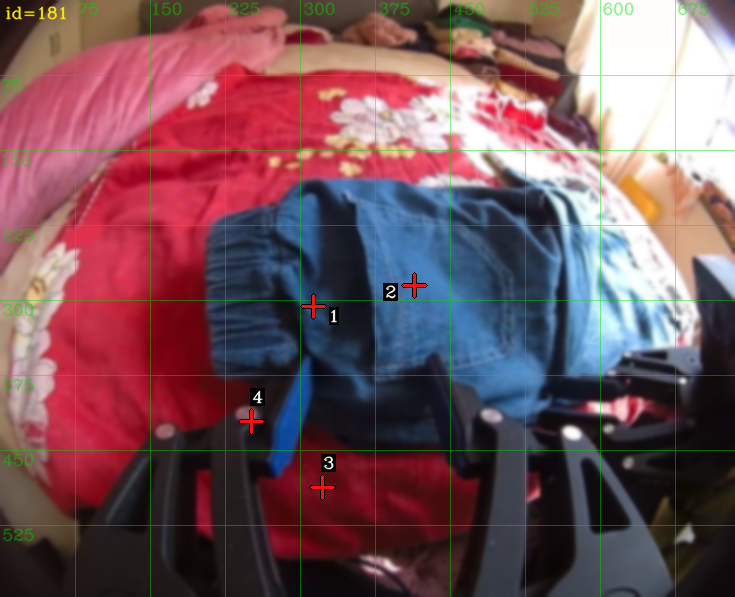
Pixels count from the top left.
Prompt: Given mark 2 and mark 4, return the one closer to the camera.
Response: mark 4

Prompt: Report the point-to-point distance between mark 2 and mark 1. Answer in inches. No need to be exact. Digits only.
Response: 2

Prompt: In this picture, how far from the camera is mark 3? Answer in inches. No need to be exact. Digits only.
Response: 4

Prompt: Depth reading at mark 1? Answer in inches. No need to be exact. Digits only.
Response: 5

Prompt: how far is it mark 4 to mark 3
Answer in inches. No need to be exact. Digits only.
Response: 3

